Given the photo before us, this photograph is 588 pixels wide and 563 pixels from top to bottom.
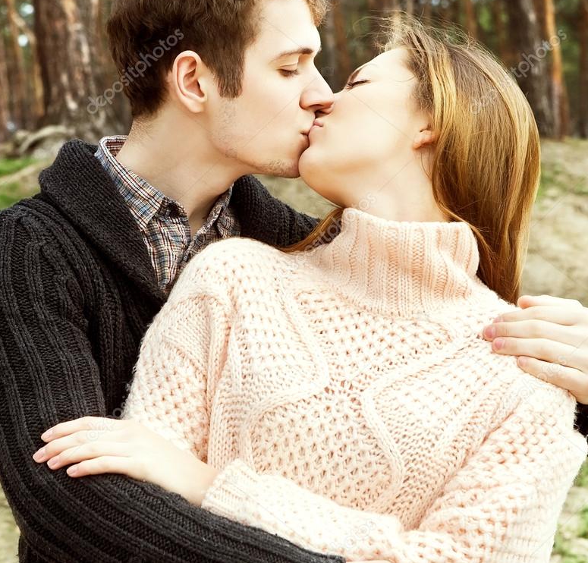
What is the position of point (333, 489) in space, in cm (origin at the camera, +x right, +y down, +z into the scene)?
(9, 45, 185)

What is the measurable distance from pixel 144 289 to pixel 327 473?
0.67 metres

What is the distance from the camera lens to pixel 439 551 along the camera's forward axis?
1.69m

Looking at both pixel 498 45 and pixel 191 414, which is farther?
pixel 498 45

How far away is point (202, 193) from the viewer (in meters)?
2.44

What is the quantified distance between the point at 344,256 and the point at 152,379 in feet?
1.80

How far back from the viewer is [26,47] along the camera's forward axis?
90.4 ft

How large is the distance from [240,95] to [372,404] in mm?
1012

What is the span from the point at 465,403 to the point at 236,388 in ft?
1.65

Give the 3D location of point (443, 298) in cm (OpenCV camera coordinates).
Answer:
(36, 4, 205)

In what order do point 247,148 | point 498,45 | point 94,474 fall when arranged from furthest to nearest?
1. point 498,45
2. point 247,148
3. point 94,474

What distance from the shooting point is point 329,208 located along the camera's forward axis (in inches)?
260

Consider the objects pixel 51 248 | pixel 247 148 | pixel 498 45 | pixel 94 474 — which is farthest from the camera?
pixel 498 45

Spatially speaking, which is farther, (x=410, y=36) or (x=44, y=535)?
(x=410, y=36)

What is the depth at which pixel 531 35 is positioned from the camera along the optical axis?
932 centimetres

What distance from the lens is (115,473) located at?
1711mm

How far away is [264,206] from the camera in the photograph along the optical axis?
2.63 metres

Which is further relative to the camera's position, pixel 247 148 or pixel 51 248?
pixel 247 148

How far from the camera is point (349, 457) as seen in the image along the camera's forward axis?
1.85m

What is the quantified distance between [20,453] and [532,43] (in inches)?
339

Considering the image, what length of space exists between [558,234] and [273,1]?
17.5 feet

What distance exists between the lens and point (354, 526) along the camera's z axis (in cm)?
175

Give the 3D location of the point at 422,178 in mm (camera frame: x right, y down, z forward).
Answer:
(321, -258, 2150)
